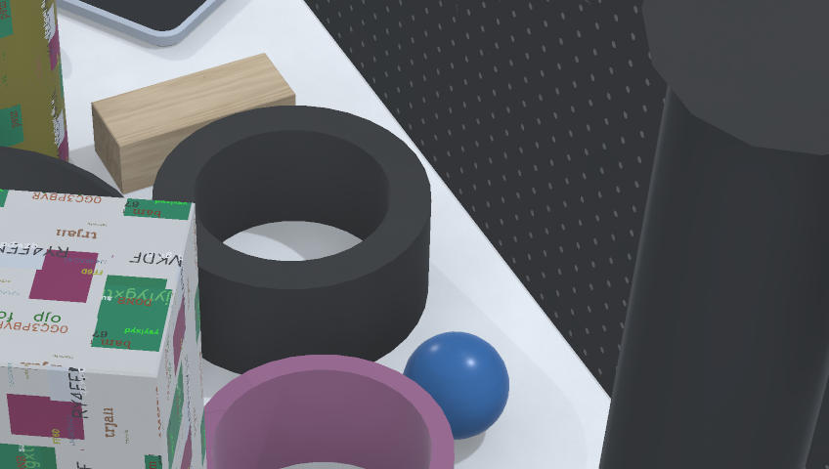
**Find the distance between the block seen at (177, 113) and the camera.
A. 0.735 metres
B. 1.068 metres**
B. 1.068 metres

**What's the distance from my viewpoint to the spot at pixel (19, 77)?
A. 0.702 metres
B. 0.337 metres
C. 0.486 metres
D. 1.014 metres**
D. 1.014 metres

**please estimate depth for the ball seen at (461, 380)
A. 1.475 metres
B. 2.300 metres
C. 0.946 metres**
C. 0.946 metres

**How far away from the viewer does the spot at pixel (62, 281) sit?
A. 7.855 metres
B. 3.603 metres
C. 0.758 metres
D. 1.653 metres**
C. 0.758 metres

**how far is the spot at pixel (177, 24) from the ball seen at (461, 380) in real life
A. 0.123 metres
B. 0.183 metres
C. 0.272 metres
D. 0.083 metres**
C. 0.272 metres

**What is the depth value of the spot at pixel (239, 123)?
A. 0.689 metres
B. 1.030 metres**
B. 1.030 metres

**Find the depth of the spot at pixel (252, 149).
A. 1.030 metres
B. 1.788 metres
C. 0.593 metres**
A. 1.030 metres

